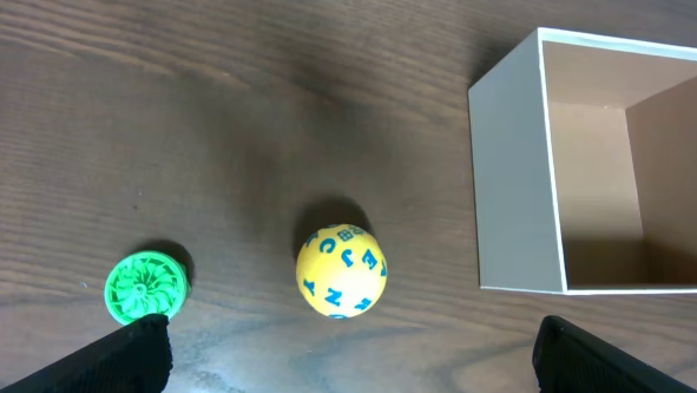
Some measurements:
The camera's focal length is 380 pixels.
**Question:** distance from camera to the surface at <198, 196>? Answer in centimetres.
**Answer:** Roughly 30.1 centimetres.

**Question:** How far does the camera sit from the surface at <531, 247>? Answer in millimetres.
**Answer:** Maybe 268 millimetres.

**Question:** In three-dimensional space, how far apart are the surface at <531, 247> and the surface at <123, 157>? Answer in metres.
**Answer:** The distance is about 0.311 metres.

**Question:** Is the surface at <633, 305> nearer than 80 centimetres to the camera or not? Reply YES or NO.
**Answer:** YES.

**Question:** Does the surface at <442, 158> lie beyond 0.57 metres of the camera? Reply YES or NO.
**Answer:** NO.

